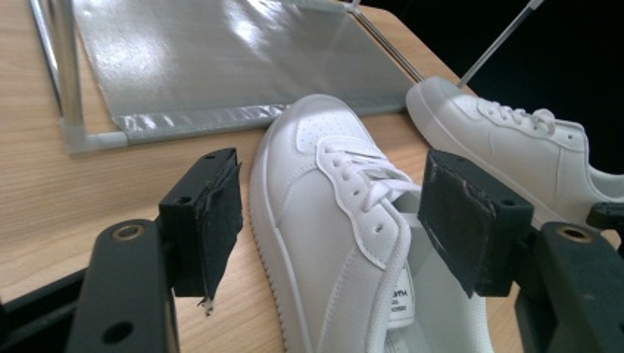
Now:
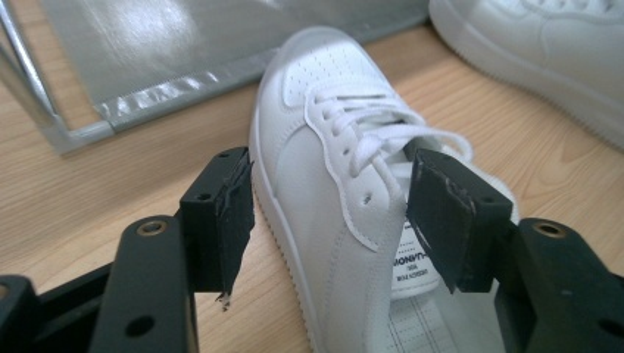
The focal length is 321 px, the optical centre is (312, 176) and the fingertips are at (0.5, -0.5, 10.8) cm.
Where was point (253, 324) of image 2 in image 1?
[237, 347]
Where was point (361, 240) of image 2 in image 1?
[372, 260]
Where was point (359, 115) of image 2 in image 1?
[364, 168]
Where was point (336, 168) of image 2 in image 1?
[347, 204]
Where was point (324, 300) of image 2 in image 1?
[326, 317]
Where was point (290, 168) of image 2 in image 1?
[298, 202]
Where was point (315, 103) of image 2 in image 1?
[326, 153]
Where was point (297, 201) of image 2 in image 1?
[301, 231]
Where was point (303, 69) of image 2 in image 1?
[313, 125]
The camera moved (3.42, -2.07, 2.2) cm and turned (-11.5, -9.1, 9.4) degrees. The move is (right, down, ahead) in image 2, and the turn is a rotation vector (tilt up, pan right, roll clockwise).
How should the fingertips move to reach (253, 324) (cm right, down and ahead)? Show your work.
In image 1: (237, 347)
Lens distortion: small
Without the rotation = (237, 347) rotated by (11.5, 9.1, -9.4) degrees = (314, 274)
Parallax in x = 314 - 253 = 61 px
Pixels from centre = 314 - 312 = 2 px
Depth = (focal length × move right - pixels from centre × move ahead) / parallax = (321 × 3.42 - 2 × 2.2) / 61 = (1097.82 - 4.4) / 61 = 1093.42 / 61 = 17.9 cm
Right of the camera = (x - centre x) × depth / focal length = (253 - 312) × 17.9 / 321 = -3.3 cm
Down from the camera = (y - centre y) × depth / focal length = (324 - 176) × 17.9 / 321 = 8.3 cm
From the fingertips = (right, down, depth) - fingertips = (-3.3, 8.3, 17.9) - (0.5, -0.5, 10.8) = (-3.8, 8.8, 7.1) cm
Would closing now pinch that exact spot? no
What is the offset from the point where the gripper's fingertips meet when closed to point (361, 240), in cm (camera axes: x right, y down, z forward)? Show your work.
In image 1: (372, 260)
Lens distortion: small
Without the rotation = (372, 260) rotated by (11.5, 9.1, -9.4) degrees = (432, 181)
Parallax in x = 432 - 361 = 71 px
Pixels from centre = 432 - 312 = 120 px
Depth = (focal length × move right - pixels from centre × move ahead) / parallax = (321 × 3.42 - 120 × 2.2) / 71 = (1097.82 - 264) / 71 = 833.82 / 71 = 11.7 cm
Right of the camera = (x - centre x) × depth / focal length = (361 - 312) × 11.7 / 321 = 1.8 cm
Down from the camera = (y - centre y) × depth / focal length = (240 - 176) × 11.7 / 321 = 2.3 cm
From the fingertips = (right, down, depth) - fingertips = (1.8, 2.3, 11.7) - (0.5, -0.5, 10.8) = (1.3, 2.8, 0.9) cm
Would closing now pinch that exact spot? no
